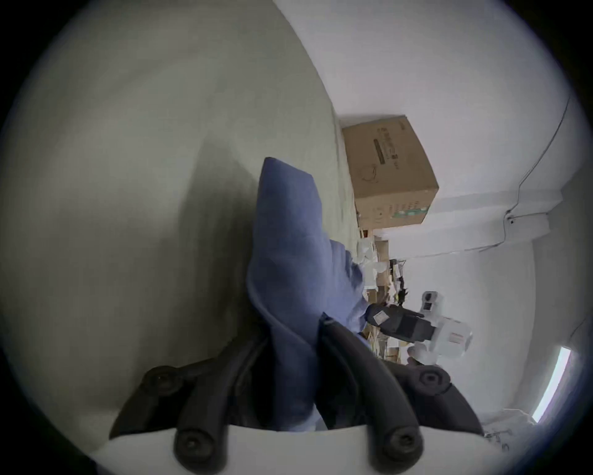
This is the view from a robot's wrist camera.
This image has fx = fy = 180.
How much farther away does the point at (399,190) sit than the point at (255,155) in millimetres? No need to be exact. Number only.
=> 683
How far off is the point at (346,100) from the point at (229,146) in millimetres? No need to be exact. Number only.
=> 1134
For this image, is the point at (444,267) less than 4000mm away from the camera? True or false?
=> True.
